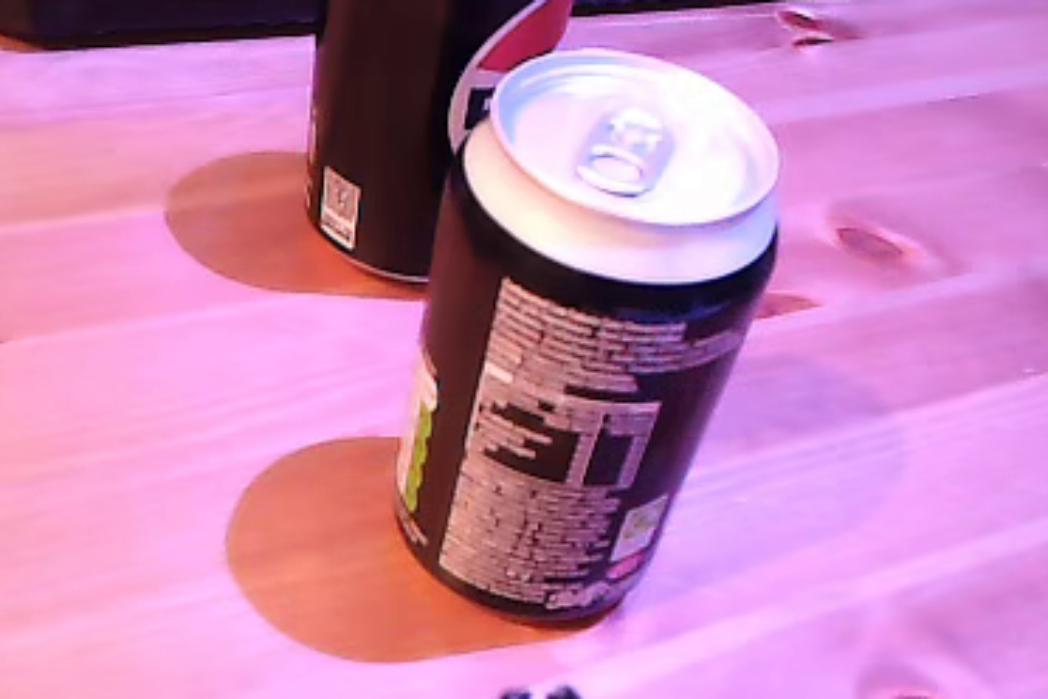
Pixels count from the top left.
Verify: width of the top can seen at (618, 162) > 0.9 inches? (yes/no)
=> Yes.
